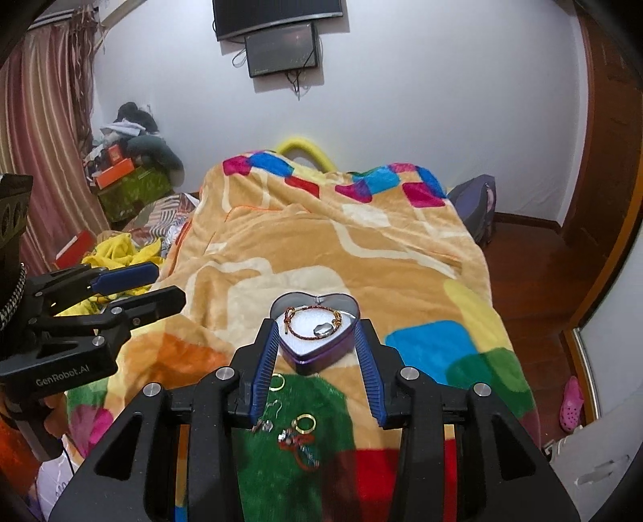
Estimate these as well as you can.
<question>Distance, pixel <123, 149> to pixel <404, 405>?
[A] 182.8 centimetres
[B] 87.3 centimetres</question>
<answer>A</answer>
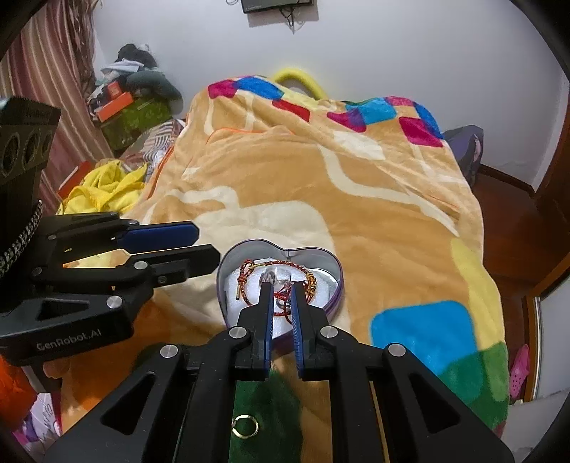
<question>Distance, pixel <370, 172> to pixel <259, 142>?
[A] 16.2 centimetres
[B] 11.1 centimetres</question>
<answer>A</answer>
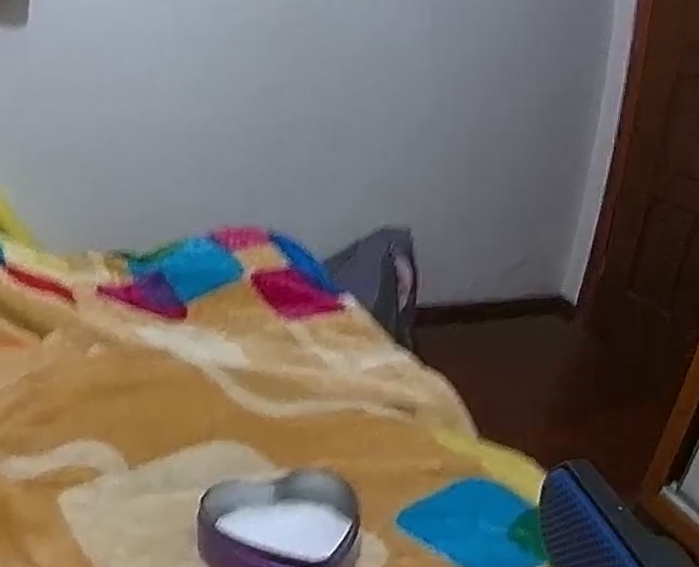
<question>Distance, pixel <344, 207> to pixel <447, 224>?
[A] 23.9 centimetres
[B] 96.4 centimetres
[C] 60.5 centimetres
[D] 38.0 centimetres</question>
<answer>D</answer>
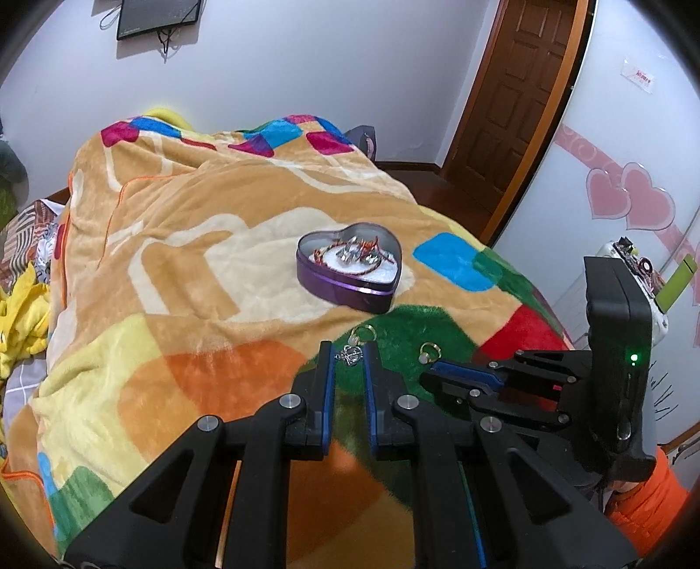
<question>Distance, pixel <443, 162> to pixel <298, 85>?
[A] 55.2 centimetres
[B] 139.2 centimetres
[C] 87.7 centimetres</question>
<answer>B</answer>
